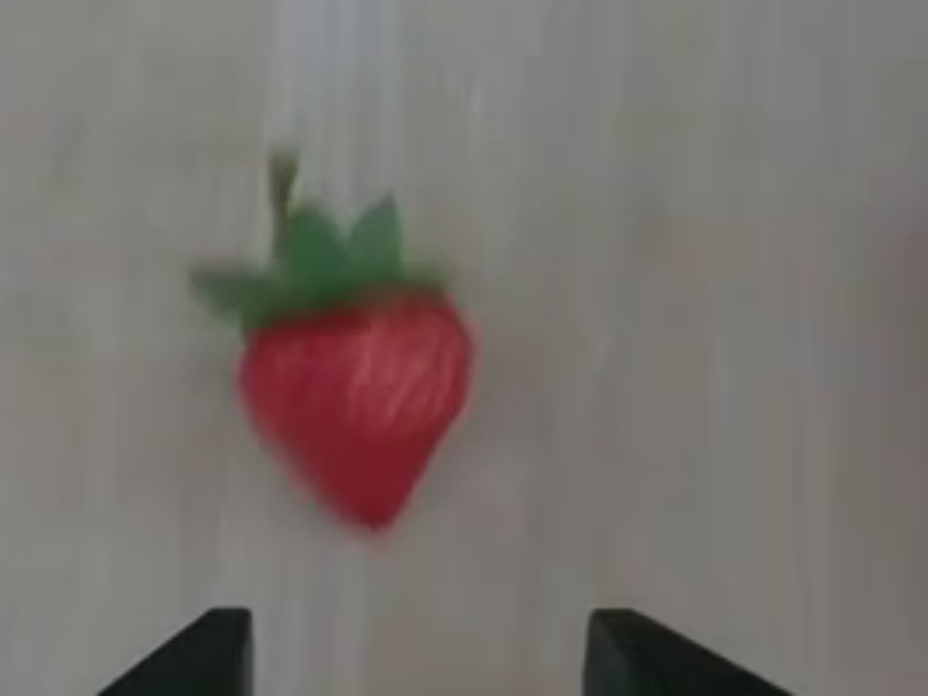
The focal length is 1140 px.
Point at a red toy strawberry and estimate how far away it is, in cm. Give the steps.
Location: (358, 337)
Endpoints: (242, 396), (437, 279)
Apparent size = √((437 − 242)² + (396 − 279)²) = 227 px
Actual size ≈ 3.1 cm
Distance from the camera = focal length × actual size / apparent size = 1140 × 3.1 / 227 = 15.6 cm
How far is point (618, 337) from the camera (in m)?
0.176
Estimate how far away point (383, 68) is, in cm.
18.3
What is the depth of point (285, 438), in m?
0.154
